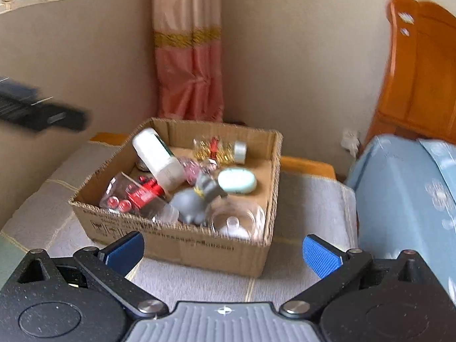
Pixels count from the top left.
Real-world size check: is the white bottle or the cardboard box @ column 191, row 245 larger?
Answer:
The cardboard box.
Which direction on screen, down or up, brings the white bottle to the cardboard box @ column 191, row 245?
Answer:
Down.
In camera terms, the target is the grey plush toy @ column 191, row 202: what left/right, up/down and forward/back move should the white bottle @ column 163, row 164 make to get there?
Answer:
Right 42 mm, down 49 mm and back 23 mm.
